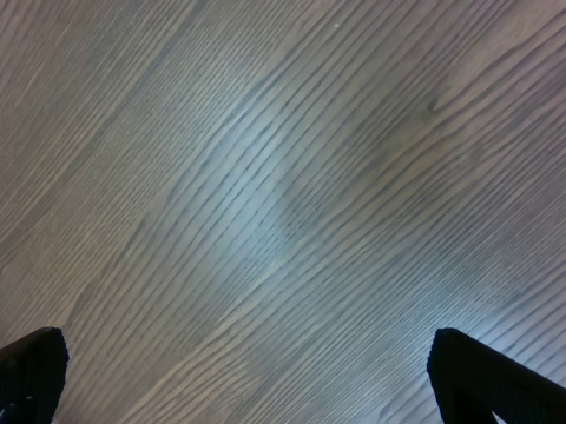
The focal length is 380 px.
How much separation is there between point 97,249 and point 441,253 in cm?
31.7

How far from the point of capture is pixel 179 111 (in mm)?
335

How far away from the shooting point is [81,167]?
1.149 ft

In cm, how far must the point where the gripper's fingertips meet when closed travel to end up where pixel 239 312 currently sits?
27.4

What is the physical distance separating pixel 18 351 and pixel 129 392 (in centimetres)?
36.7

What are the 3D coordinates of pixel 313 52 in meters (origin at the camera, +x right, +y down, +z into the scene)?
(0.024, -0.132, 0.319)

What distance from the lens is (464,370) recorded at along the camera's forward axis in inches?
3.35

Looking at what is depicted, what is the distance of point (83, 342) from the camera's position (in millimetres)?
379

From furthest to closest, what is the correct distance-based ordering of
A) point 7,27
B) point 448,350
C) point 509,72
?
point 7,27 > point 509,72 > point 448,350

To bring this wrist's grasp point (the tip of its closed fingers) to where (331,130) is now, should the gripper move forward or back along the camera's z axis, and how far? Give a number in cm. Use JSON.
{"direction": "forward", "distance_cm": 23.4}

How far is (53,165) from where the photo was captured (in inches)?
13.86

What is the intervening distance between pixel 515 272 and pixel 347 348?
6.03 inches

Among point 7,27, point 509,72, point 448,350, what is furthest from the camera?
point 7,27

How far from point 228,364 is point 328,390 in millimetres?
97

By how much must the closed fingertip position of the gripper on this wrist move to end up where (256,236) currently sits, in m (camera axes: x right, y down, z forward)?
(-0.014, -0.013, 0.253)

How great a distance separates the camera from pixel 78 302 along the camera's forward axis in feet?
1.22

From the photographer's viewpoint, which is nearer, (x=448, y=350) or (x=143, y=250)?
(x=448, y=350)

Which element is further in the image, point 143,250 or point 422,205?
point 143,250

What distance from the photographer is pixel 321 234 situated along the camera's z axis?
0.34 m

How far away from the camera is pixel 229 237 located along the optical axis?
349mm

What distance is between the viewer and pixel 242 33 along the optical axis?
0.32 meters

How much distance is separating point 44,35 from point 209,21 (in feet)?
0.53

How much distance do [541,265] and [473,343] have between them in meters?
0.30

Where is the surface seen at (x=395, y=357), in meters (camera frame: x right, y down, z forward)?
(0.099, 0.130, 0.354)

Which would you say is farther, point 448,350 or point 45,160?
point 45,160

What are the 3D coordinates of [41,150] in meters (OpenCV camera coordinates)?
(-0.237, -0.061, 0.351)

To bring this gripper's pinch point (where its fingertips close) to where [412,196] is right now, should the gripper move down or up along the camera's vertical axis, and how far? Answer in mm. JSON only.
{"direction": "up", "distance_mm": 48}
